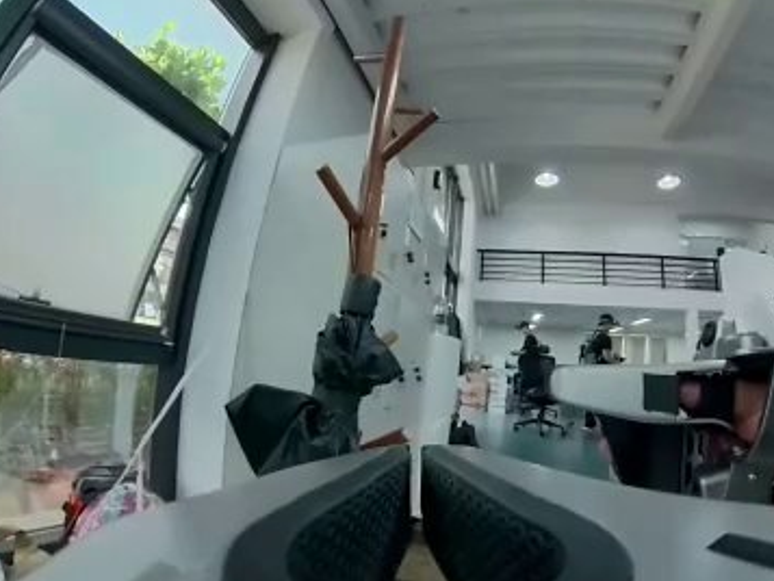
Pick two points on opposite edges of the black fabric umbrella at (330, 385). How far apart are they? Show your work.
Physical span ~ 16.9 cm
Endpoints: (253, 467), (377, 337)
Apparent span = sqrt((377 - 253)**2 + (467 - 337)**2) = 180 px
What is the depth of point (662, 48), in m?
1.332
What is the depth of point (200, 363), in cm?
101.7
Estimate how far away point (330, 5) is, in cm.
127.2
